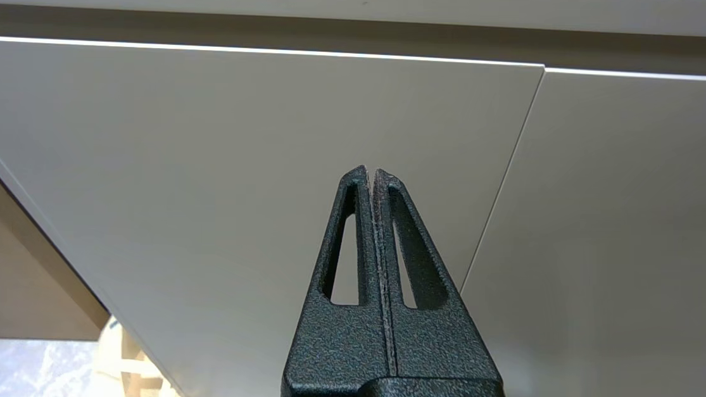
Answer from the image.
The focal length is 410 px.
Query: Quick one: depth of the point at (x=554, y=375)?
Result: Around 62.1 centimeters
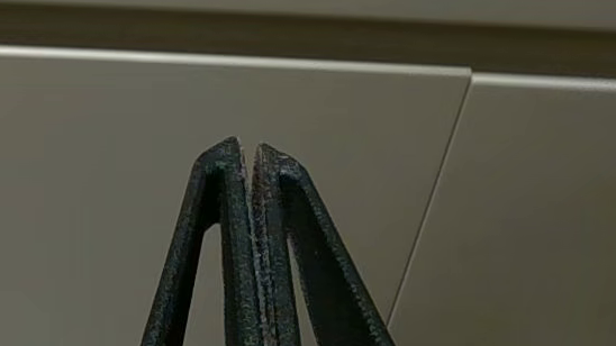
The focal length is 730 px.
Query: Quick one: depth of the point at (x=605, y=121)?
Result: Around 37.1 centimeters
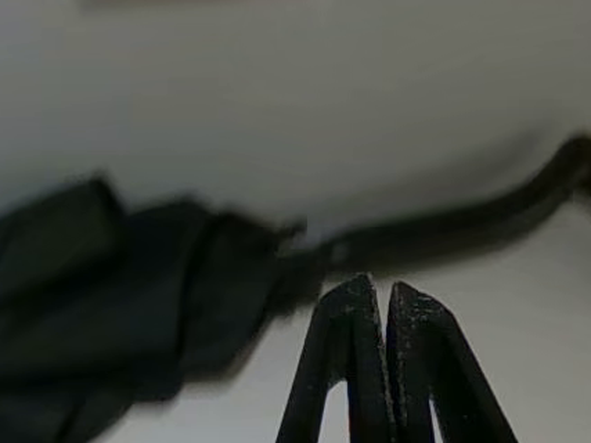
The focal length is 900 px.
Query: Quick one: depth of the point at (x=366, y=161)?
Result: Around 43.4 centimeters
